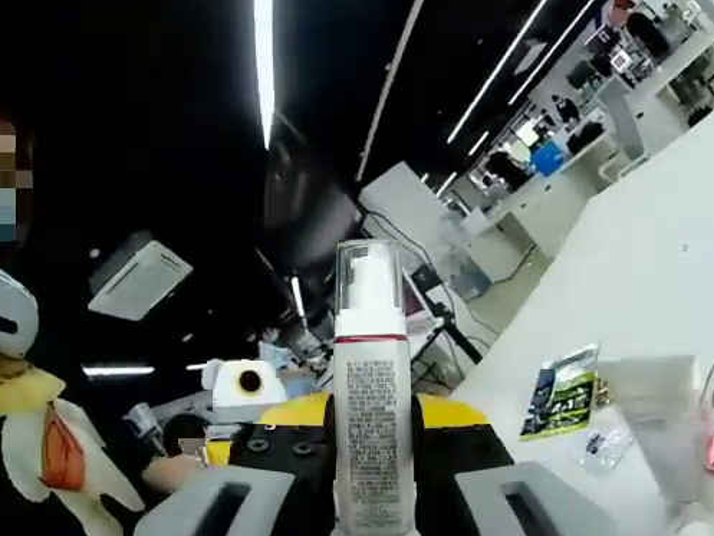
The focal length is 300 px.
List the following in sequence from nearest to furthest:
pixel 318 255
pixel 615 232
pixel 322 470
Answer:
pixel 322 470 → pixel 615 232 → pixel 318 255

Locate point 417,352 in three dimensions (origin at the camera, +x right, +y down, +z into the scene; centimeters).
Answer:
(14.5, 20.7, 70.9)

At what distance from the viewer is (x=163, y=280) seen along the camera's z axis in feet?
8.717

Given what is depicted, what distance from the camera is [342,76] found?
2.568 metres

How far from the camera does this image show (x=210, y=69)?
62.54 inches

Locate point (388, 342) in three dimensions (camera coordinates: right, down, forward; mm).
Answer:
(11, 27, 105)

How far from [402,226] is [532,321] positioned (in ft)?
13.388

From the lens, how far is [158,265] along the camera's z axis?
2.439m

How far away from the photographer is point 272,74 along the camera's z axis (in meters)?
1.686

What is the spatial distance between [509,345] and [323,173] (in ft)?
1.873

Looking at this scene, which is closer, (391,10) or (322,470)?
(322,470)

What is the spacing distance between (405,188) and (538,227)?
248.5cm

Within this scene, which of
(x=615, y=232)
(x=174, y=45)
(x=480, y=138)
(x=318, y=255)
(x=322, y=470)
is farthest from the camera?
(x=480, y=138)

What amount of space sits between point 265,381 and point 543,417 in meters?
0.363

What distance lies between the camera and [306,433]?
0.267 ft

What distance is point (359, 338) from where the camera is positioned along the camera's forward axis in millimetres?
108

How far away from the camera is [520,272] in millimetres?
3337

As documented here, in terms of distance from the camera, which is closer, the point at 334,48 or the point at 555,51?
the point at 334,48

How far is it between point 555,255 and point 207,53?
3.452 meters

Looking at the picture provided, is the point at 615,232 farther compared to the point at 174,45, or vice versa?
the point at 174,45

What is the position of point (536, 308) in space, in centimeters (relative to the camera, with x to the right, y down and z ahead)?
(43.6, 10.0, 64.4)

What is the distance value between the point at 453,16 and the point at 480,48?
3.455 feet

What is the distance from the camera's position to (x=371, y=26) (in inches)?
83.18
